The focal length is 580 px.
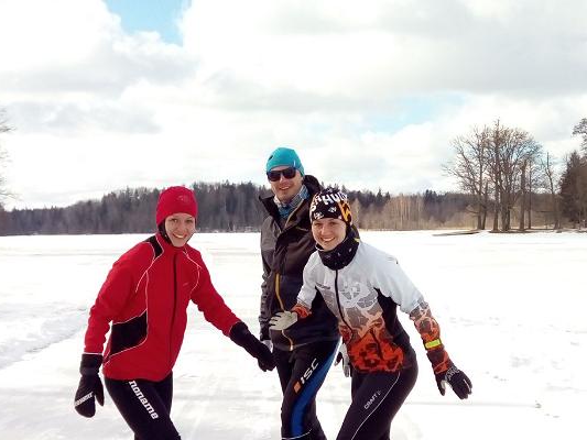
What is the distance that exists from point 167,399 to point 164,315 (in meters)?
0.47

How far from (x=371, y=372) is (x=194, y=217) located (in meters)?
1.20

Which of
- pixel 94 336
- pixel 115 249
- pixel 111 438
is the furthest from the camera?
pixel 115 249

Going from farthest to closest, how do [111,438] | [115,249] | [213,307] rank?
[115,249] > [111,438] > [213,307]

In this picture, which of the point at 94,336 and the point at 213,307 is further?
the point at 213,307

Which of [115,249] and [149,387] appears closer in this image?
[149,387]

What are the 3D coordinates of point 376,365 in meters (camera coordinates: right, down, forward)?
(0.40, 0.71, 2.82)

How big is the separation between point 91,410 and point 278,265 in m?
1.22

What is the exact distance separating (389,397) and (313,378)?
45 cm

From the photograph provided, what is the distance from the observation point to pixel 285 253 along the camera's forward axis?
3256mm

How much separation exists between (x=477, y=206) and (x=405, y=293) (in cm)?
6107

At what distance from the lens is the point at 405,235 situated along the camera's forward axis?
53362 mm

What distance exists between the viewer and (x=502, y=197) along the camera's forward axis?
58506mm

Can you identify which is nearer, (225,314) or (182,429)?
(225,314)

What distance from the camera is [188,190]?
3.03 metres

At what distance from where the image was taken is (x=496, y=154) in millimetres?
59626

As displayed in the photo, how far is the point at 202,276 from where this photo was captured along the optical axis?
3213 millimetres

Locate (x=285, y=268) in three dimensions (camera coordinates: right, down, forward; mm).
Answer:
(-43, 274, 3234)

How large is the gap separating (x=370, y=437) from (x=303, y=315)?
0.67 meters

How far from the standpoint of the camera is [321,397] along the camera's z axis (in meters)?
4.91

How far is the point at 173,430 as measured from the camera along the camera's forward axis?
2.72 meters

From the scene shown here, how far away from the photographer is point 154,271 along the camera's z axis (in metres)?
2.82

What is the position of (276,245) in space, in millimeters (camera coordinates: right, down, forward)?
(-95, 149, 3335)
